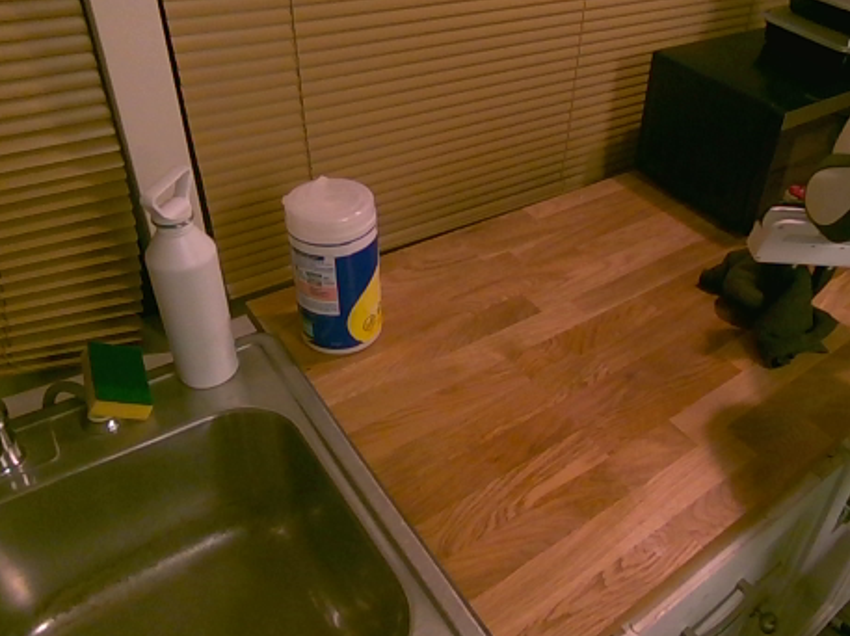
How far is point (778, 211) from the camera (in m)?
0.963
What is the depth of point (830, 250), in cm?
100.0
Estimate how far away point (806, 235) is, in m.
0.980
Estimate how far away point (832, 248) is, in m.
0.998
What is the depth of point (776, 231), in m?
0.967
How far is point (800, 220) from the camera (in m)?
0.964
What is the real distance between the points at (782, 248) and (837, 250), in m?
0.081
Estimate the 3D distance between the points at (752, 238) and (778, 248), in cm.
3.7
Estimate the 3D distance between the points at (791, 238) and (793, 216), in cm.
3.3
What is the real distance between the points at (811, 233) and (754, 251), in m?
0.077
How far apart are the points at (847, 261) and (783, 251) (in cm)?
9.9
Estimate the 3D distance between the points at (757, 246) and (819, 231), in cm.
16.0
